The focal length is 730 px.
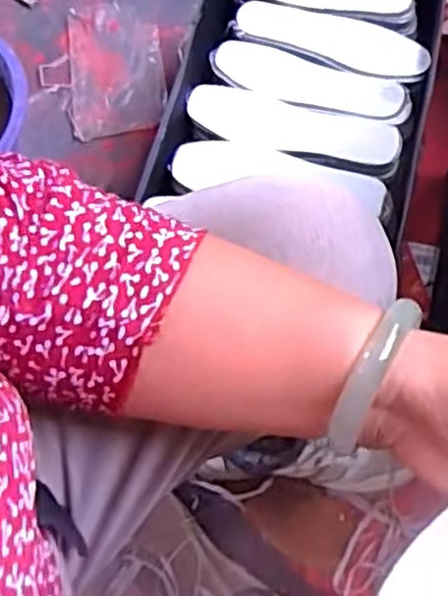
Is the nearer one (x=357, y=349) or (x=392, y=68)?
(x=357, y=349)

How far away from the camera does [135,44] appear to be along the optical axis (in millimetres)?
1022

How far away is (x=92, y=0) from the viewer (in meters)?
1.05

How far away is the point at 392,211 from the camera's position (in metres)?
0.73

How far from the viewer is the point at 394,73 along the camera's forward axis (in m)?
0.80

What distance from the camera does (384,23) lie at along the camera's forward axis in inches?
32.70

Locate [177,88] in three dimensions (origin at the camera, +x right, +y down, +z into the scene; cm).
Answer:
(-5.4, -23.7, 80.5)

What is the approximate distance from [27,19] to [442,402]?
96.9 cm

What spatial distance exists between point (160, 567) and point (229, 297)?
52.5 cm

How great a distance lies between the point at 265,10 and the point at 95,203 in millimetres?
573

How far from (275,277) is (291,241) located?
0.06 meters

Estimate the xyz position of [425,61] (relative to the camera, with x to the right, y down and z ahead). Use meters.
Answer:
(0.237, -0.276, 0.804)

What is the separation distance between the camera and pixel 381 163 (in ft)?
2.48

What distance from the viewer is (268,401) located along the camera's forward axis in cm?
34.6

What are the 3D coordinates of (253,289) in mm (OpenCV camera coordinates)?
(14, -6, 343)

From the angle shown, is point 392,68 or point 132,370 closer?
point 132,370

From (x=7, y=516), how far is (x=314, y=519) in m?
0.54

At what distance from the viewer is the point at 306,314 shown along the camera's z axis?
0.33 meters

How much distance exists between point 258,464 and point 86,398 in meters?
0.37

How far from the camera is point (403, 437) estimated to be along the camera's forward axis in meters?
0.34
